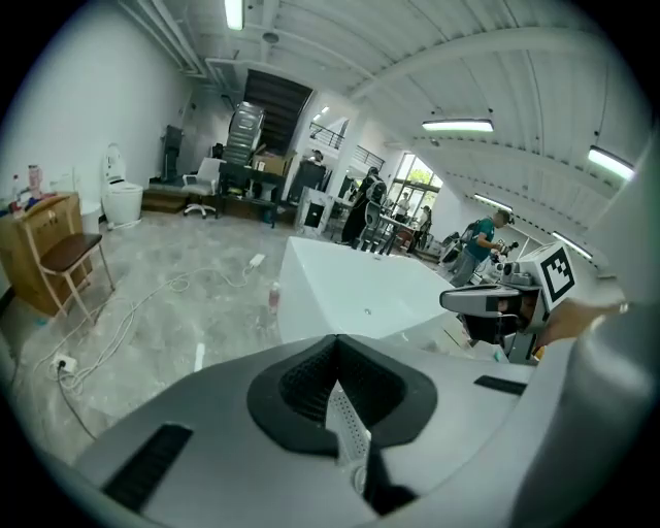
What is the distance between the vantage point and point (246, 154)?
7.793 feet

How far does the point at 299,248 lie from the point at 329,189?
2.59m

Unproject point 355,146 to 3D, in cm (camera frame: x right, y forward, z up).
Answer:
(46.4, 277.8, 231.2)

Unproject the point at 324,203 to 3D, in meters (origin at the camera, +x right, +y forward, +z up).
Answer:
(-0.150, 2.778, 1.036)

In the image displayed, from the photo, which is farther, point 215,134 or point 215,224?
point 215,134

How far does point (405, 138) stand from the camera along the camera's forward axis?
2908mm

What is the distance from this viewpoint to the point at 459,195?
14.624 feet

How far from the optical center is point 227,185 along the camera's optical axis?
90.71 inches

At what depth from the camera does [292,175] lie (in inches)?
116.85

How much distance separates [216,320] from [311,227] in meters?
2.32

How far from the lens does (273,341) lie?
92.5 cm

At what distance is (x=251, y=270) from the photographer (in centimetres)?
145.7

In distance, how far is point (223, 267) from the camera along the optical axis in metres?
1.33

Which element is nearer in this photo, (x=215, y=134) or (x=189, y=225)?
(x=189, y=225)

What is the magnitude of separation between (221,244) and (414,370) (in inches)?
82.18

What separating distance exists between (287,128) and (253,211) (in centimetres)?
236.8

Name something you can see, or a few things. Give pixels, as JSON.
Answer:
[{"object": "tub", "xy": [339, 285]}, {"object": "mat", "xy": [349, 432]}]

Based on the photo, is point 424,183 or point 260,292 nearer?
point 260,292
